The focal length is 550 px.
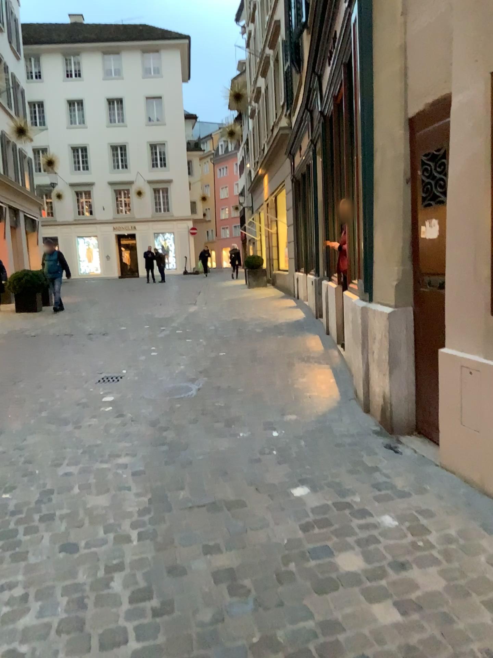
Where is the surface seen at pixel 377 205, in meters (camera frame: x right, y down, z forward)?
(0.88, -0.78, 3.66)

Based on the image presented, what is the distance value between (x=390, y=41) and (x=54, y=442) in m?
3.49

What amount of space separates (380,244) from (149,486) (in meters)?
2.15

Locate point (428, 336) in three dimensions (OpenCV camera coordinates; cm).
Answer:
(107, 9, 318)

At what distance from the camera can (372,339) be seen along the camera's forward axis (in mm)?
3828

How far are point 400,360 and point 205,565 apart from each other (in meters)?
1.83

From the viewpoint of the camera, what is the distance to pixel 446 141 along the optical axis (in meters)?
2.88

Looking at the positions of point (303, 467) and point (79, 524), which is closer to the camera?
point (79, 524)

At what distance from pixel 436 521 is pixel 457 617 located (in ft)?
2.04

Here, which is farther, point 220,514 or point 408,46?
point 408,46

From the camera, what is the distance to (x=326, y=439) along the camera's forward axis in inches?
140

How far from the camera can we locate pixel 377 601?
1.90 metres

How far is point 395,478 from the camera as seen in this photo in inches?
113

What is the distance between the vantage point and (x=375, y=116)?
356 cm

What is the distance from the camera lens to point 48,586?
2.15 m

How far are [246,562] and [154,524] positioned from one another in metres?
0.58

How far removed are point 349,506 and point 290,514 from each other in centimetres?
28

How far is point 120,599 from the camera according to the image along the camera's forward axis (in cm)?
203

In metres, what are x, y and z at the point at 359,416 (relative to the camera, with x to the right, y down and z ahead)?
(0.84, 0.69, 4.01)

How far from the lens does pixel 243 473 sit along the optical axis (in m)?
3.11

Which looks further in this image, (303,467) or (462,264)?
(303,467)
